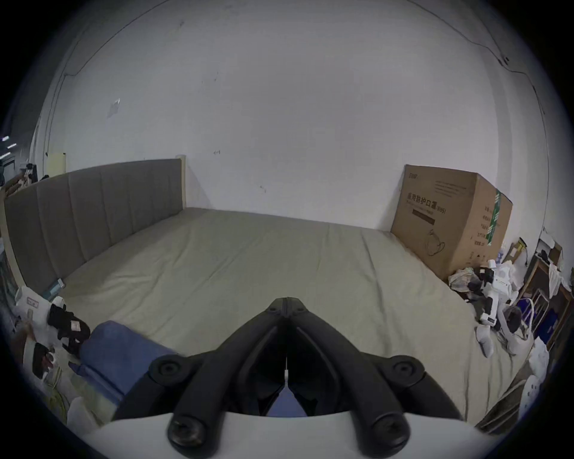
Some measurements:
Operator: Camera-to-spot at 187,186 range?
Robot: It's about 1.066m away.
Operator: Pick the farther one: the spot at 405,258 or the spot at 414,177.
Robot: The spot at 414,177 is further.
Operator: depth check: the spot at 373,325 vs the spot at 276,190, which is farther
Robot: Looks like the spot at 276,190.
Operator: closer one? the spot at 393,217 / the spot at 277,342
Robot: The spot at 277,342 is the nearer one.
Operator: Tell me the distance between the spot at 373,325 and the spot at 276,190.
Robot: ~0.899m
